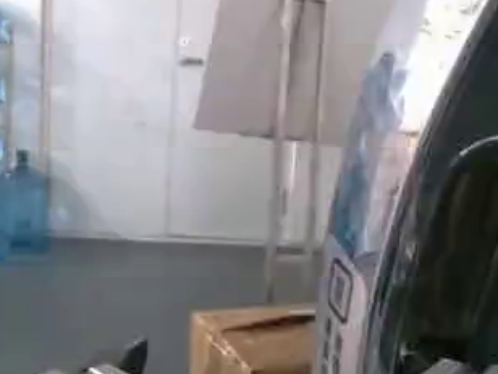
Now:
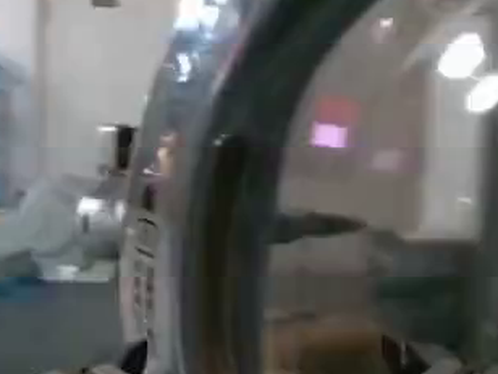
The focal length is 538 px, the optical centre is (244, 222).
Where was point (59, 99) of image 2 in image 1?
[65, 51]
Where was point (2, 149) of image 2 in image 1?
[2, 104]
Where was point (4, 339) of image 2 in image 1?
out of view
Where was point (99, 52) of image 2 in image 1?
[109, 0]
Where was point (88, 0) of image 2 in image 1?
out of view
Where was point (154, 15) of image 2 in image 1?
out of view
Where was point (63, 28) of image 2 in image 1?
out of view
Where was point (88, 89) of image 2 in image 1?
[96, 41]
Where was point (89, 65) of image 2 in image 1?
[99, 14]
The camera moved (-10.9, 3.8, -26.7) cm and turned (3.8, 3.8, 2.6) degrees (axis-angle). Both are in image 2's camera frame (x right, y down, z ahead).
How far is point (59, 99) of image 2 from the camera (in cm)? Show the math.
Same point in image 1: (65, 51)
Lens distortion: small
Corrected for the turn = (65, 51) rotated by (-3.8, -3.8, -2.6) degrees = (21, 95)
Shift in x = 21 - 59 = -38 px
Pixels from centre = 21 - 244 = -223 px
Depth = (focal length · move right - pixels from centre · move ahead) / shift = (538 · (-10.9) - (-223) · (-26.7)) / (-38) = (-5864.2 - 5954.1) / (-38) = -11818.3 / (-38) = 311.0 cm
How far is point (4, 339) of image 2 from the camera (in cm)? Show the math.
Same point in image 1: out of view, so can't triangulate
Depth by eye ≈ 193.4 cm
